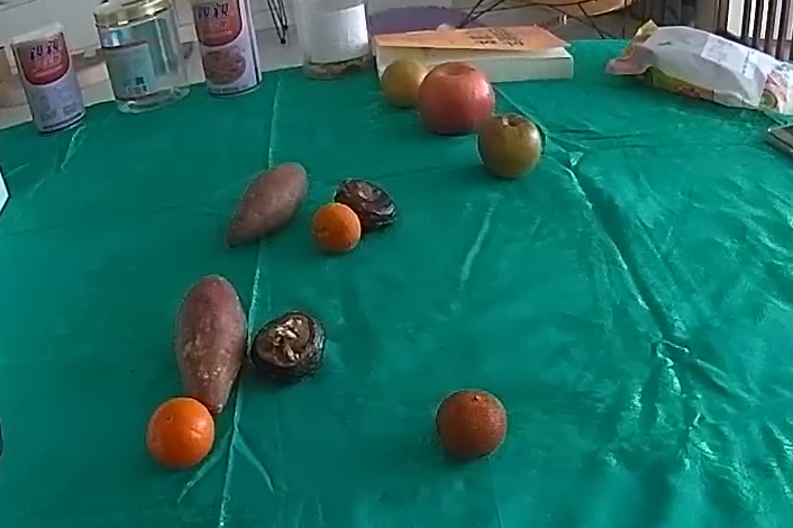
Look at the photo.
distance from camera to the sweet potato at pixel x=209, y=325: 35.2 cm.
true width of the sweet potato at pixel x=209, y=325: 3.7 cm.
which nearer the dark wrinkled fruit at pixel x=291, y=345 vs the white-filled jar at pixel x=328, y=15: The dark wrinkled fruit.
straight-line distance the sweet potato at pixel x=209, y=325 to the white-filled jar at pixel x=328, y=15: 47.5 cm.
